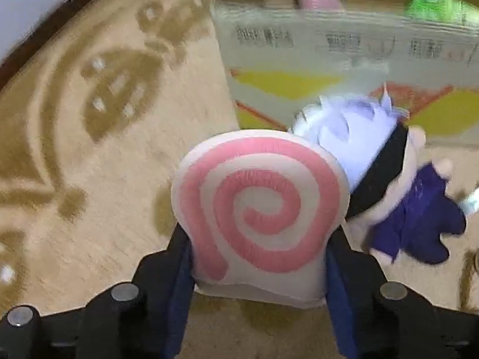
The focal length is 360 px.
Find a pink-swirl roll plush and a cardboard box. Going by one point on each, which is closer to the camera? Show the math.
Pink-swirl roll plush: at (258, 199), depth ≈ 11.1 cm
Cardboard box: at (472, 89), depth ≈ 16.7 cm
Compare the depths: 11.1 < 16.7
Answer: pink-swirl roll plush
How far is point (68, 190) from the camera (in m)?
0.224
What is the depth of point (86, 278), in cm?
18.9
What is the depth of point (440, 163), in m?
0.184
